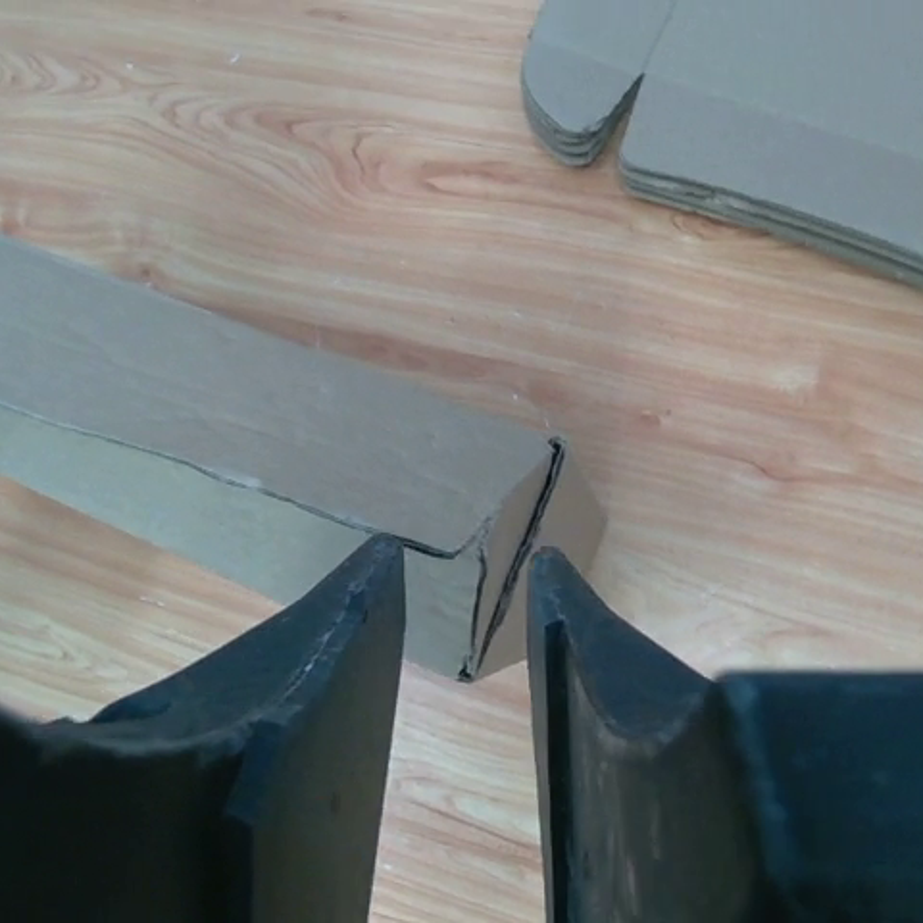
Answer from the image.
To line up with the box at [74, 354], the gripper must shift left.
